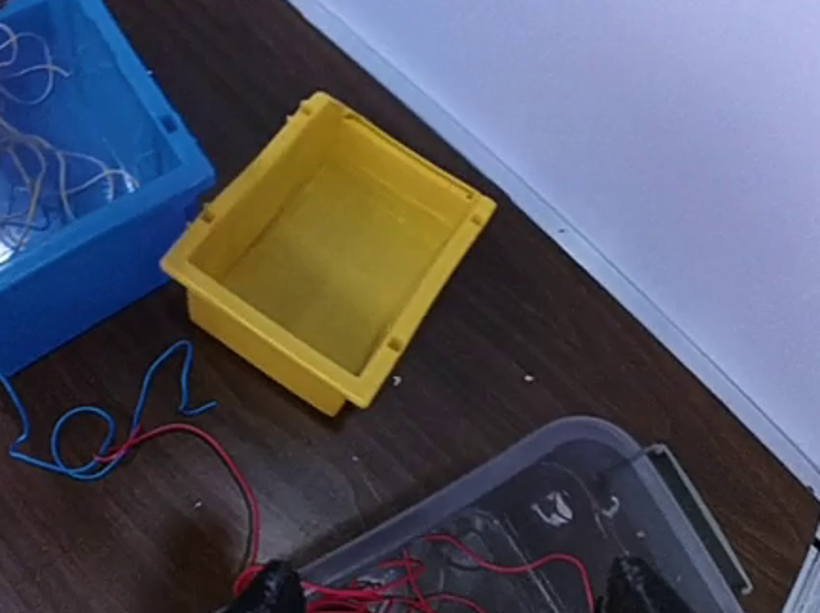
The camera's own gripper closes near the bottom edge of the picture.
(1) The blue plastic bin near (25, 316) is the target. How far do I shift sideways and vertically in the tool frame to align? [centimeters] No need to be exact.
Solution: left 21 centimeters, down 5 centimeters
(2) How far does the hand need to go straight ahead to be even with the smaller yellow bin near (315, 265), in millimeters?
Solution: 291 millimeters
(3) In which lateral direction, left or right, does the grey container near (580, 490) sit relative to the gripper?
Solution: right
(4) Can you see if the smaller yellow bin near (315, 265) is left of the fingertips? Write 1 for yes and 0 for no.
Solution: 1
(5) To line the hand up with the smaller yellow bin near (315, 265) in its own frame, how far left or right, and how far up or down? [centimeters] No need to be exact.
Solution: left 8 centimeters, down 8 centimeters
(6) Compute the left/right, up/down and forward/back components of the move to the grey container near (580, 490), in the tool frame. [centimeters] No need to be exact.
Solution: right 6 centimeters, down 13 centimeters, forward 15 centimeters
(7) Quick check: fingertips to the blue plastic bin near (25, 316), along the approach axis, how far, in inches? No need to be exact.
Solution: 7 inches
